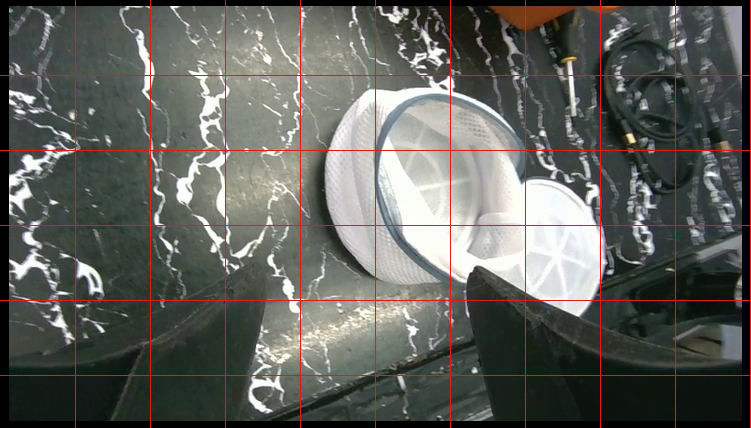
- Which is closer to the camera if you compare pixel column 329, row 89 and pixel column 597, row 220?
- pixel column 329, row 89
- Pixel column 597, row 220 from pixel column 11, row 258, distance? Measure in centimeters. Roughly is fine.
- about 53 centimetres
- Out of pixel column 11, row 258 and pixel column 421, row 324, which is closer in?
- pixel column 11, row 258
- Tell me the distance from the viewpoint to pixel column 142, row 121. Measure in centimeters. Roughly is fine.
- about 30 centimetres
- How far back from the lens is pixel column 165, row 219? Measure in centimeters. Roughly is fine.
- about 30 centimetres
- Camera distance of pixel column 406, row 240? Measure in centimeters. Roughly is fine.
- about 26 centimetres
